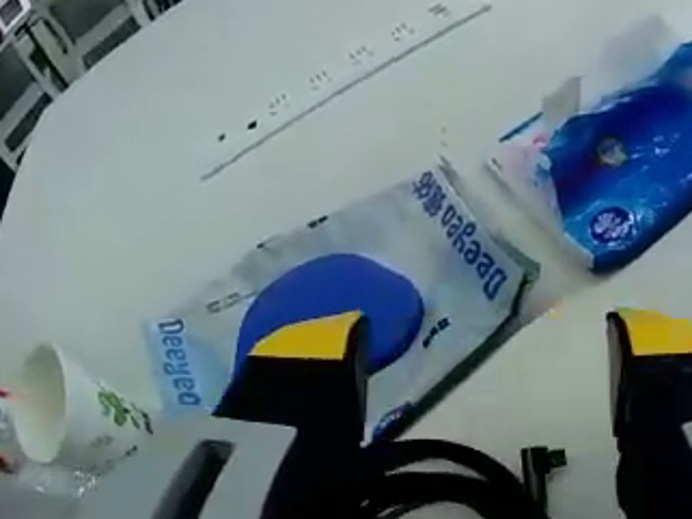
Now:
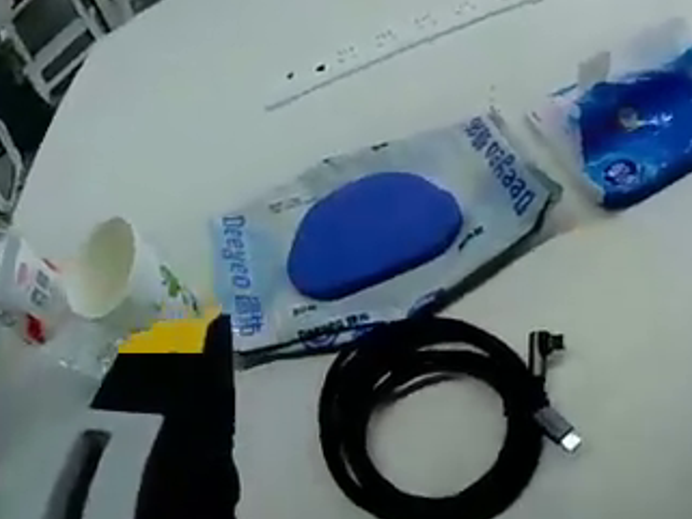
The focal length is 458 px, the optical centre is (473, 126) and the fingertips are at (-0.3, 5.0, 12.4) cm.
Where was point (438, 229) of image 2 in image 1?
[396, 323]
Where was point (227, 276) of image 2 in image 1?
[173, 394]
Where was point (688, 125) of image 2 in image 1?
[684, 149]
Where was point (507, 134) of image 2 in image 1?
[464, 193]
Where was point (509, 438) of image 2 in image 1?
out of view
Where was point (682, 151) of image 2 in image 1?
[680, 183]
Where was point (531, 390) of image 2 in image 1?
out of view
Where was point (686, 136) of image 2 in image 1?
[683, 163]
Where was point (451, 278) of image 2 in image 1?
[419, 388]
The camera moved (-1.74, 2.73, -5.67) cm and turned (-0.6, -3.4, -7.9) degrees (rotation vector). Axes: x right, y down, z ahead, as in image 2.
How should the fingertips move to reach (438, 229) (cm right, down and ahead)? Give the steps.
Same point in image 1: (396, 323)
Lens distortion: too large to triangulate
Estimated depth ~ 25.8 cm
Right of the camera = (x - centre x) * depth / focal length = (438 - 473) * 25.8 / 458 = -2.0 cm
Down from the camera = (y - centre y) * depth / focal length = (229 - 126) * 25.8 / 458 = 5.8 cm
Offset = (right, down, depth) - fingertips = (-2.0, 5.8, 25.8) - (-0.3, 5.0, 12.4) = (-1.7, 0.8, 13.4) cm
If I closed now, would that point be between the fingertips? no
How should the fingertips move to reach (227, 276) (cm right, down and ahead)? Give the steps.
Same point in image 1: (173, 394)
Lens distortion: too large to triangulate
Estimated depth ~ 23.7 cm
Right of the camera ~ -14.8 cm
Down from the camera ~ 9.1 cm
Offset = (right, down, depth) - fingertips = (-14.8, 9.1, 23.7) - (-0.3, 5.0, 12.4) = (-14.5, 4.1, 11.3) cm
If I closed now, would that point be between the fingertips? no
